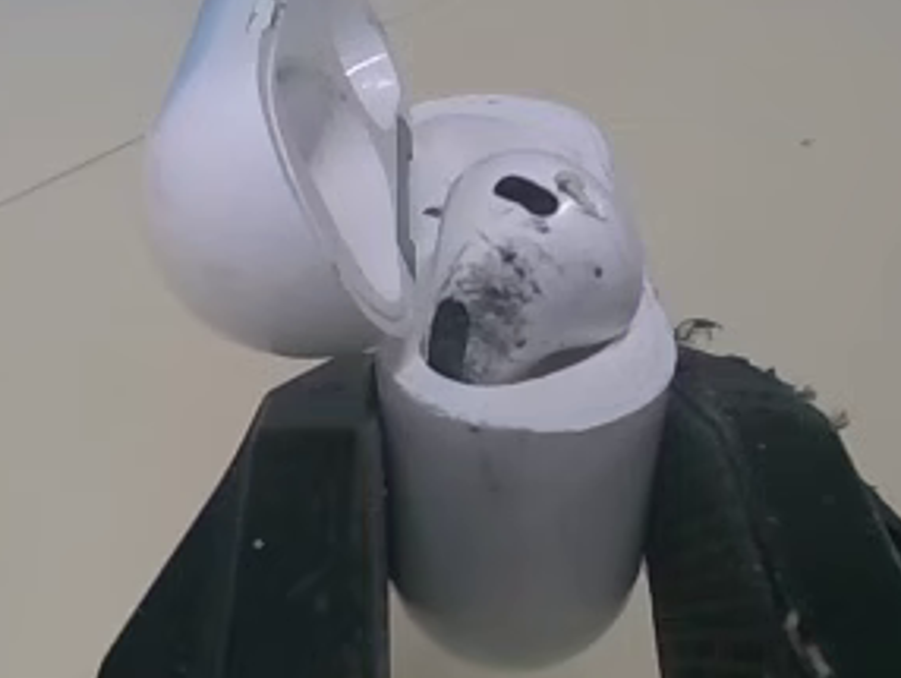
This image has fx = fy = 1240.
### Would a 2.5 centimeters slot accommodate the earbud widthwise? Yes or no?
yes

